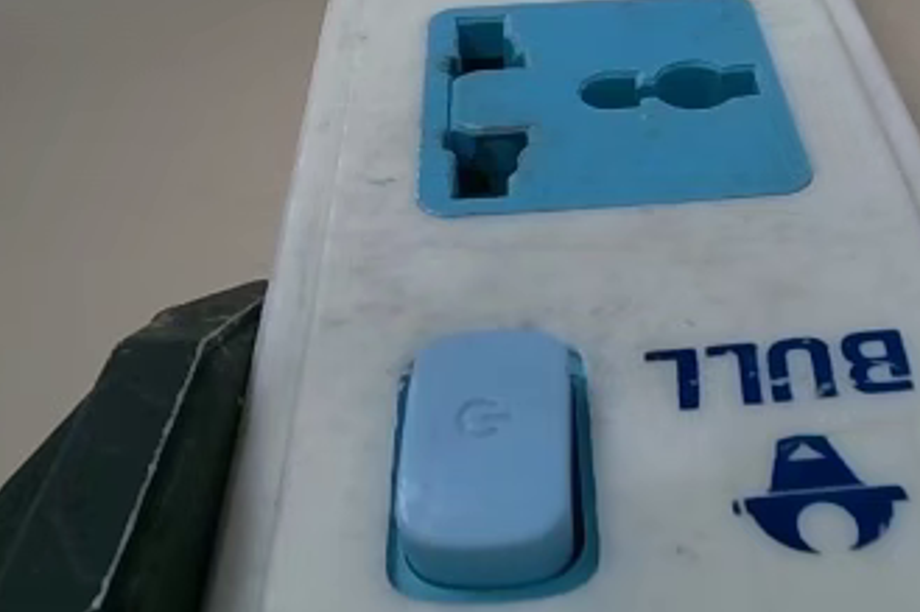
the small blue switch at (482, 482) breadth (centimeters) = 1.0
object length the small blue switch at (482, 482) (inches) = 0.6
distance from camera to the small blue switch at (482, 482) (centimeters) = 6.5
